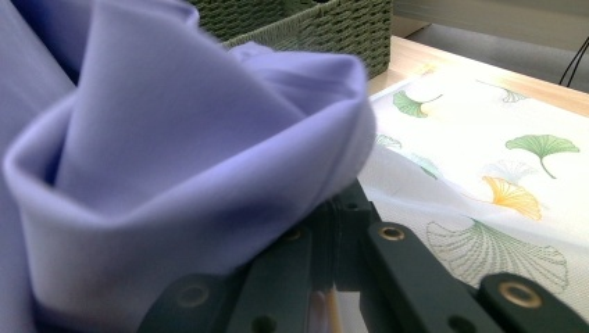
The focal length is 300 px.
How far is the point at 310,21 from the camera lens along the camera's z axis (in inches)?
12.61

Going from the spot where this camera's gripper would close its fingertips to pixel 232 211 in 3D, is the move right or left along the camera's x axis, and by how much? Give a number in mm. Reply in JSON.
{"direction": "left", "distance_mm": 23}

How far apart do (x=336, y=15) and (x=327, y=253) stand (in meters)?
0.32

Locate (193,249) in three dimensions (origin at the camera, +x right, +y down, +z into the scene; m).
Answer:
(-0.023, 0.019, 0.069)

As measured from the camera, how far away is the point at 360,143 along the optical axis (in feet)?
0.27

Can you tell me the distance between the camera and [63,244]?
65 mm

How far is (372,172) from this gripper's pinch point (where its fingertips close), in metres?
0.19

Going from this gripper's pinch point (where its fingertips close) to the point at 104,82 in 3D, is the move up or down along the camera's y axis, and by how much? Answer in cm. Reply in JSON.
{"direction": "up", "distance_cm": 2.6}

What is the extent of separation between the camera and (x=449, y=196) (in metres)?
0.26

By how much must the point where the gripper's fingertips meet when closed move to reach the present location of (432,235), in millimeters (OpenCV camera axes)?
(99, 47, 121)

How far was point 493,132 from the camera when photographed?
0.31 metres

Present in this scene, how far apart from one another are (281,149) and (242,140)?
15 mm

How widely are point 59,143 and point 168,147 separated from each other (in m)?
0.03

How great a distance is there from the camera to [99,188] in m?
0.07

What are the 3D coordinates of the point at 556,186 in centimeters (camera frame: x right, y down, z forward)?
(22.0, 1.7, 25.2)

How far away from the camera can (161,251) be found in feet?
0.22

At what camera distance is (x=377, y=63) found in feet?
1.34

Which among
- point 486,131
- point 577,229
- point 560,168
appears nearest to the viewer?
point 577,229

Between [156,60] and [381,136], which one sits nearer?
[156,60]

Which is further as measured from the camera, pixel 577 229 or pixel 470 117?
pixel 470 117

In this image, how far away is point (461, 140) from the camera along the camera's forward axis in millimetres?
308

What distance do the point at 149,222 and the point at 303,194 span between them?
35 millimetres

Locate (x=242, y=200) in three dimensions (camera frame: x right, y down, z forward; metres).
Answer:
(-0.012, 0.008, 0.068)

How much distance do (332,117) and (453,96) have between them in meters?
0.35

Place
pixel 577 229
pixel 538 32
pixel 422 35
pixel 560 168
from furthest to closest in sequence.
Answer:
pixel 422 35, pixel 538 32, pixel 560 168, pixel 577 229

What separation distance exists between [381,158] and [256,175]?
9.85 inches

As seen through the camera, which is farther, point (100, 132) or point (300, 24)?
point (300, 24)
